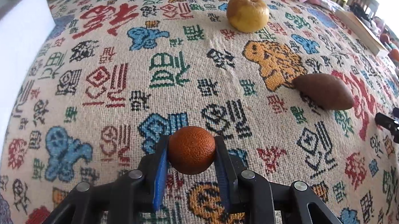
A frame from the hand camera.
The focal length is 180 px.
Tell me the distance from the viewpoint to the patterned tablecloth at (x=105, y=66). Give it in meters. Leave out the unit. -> 0.196
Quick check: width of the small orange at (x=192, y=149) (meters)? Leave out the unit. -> 0.028
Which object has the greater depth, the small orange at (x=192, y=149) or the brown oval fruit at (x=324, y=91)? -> brown oval fruit
